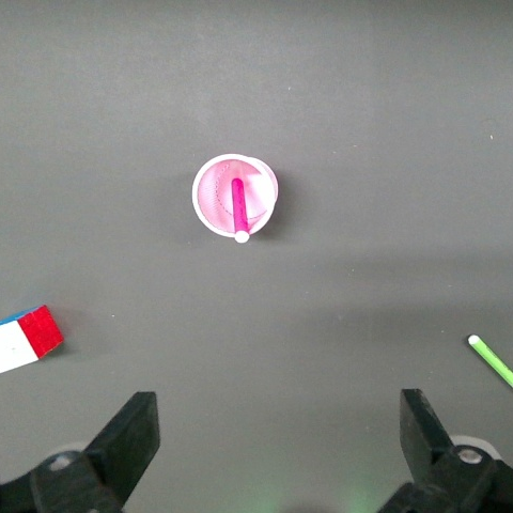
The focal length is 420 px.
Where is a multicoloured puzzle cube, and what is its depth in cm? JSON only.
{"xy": [17, 341], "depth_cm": 53.5}
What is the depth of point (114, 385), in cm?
61.9
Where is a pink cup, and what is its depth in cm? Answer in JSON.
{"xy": [235, 208], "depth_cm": 46.7}
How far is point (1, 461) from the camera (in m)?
0.654
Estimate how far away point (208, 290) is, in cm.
58.0
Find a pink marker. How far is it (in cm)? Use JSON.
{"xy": [237, 186], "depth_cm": 49.3}
